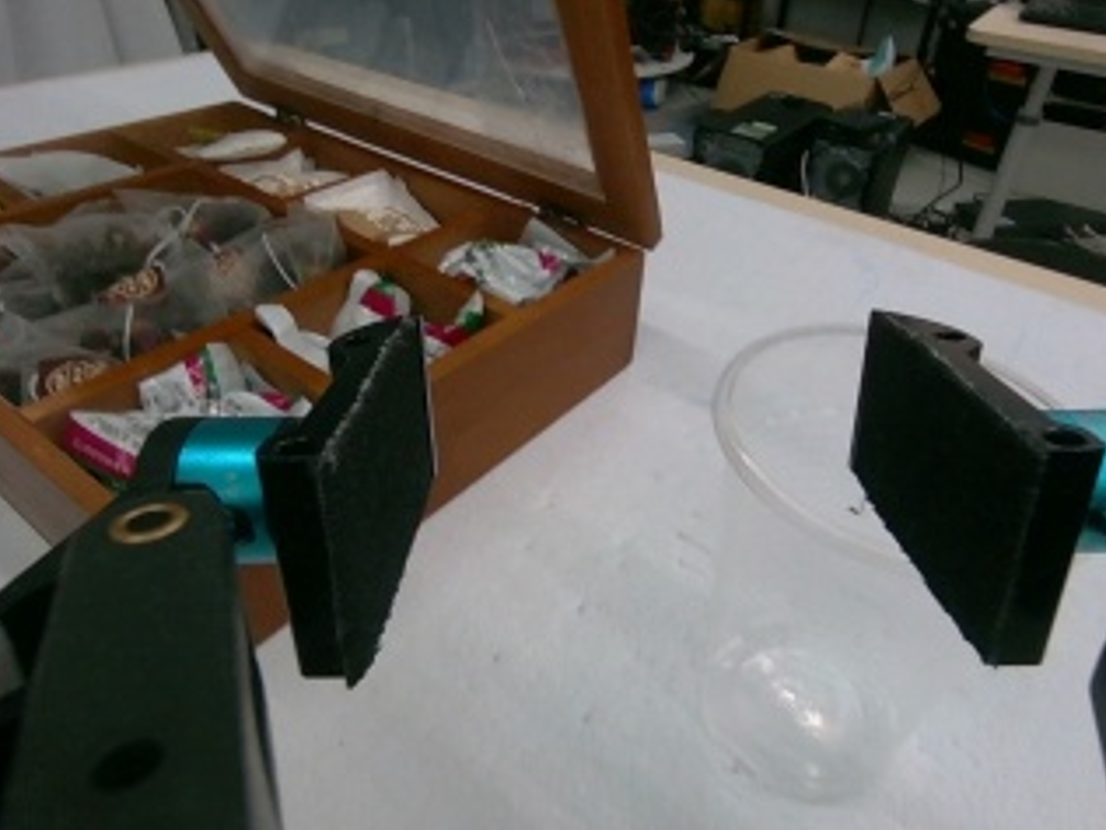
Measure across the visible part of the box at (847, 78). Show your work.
Physical span ≈ 64.4 cm
Edges: (725, 68), (928, 85)
Span in the image = √((928 - 725)² + (85 - 68)²) = 204 px
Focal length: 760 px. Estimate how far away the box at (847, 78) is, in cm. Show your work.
Distance = focal length × physical span / span in the image = 760 × 64.4 / 204 = 239.9 cm
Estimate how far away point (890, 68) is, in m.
2.320
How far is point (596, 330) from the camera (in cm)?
27.8
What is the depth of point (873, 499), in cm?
12.2
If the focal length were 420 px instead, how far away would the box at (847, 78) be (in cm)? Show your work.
Distance = focal length × physical span / span in the image = 420 × 64.4 / 204 = 132.6 cm
